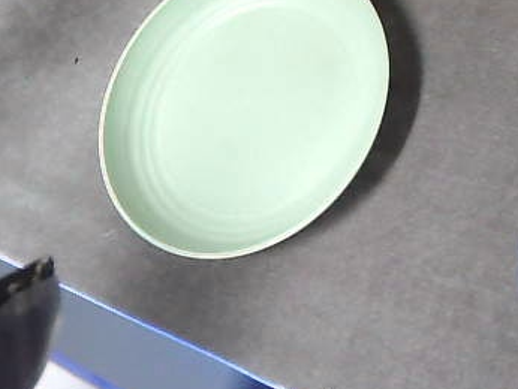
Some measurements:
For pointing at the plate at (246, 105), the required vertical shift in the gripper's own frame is down.
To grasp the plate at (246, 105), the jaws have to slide left.
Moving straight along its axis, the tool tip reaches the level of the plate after 286 mm.
